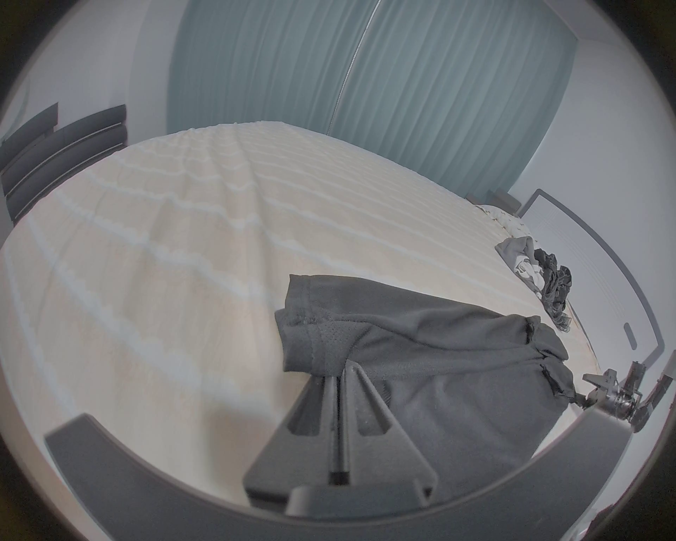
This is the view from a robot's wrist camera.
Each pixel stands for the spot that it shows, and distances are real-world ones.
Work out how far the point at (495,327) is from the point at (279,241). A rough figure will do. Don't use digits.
twenty-eight centimetres

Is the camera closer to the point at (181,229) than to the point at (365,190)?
yes

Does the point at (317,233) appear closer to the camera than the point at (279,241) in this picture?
no

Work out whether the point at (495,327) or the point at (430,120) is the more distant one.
the point at (430,120)

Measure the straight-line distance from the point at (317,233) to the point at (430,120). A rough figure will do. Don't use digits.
one hundred fifty centimetres

